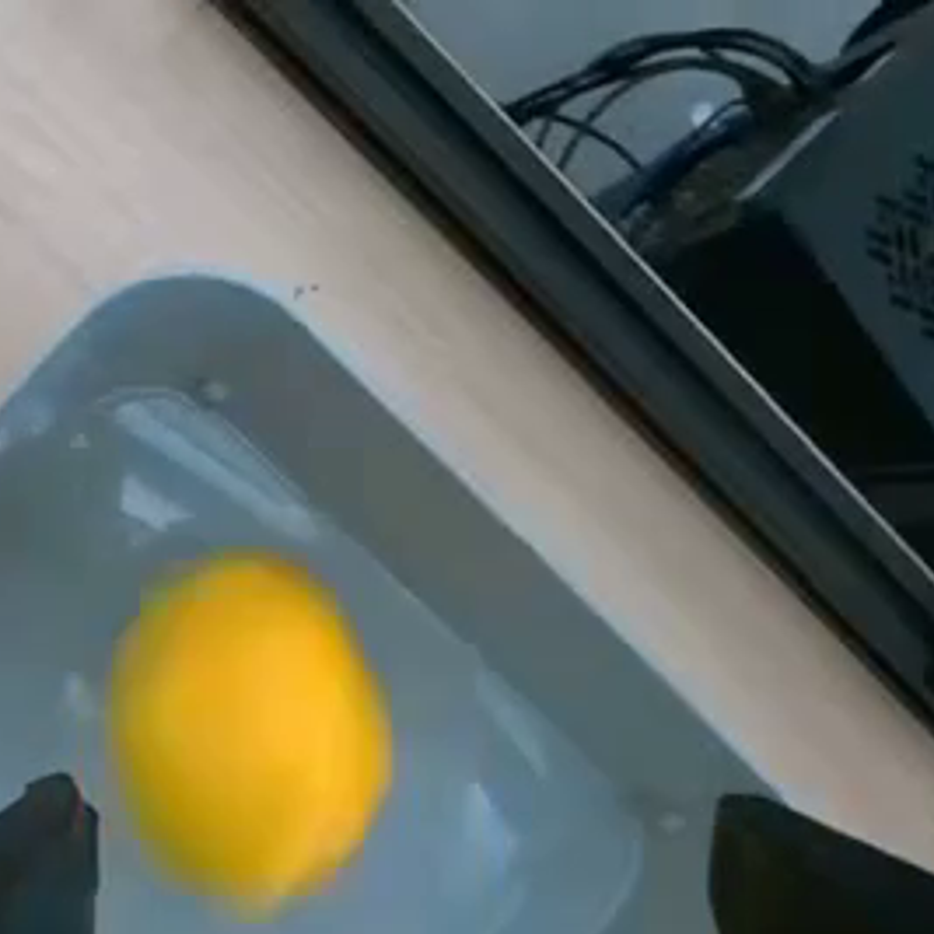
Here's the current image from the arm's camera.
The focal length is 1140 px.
Q: How far does the camera sit from the yellow lemon in inches? Roughly is fine. Say it as you would aloud.
A: Eight inches.
Q: How much is the width of the yellow lemon in inches? Roughly is fine. Say it as you would aloud.
A: Two inches.
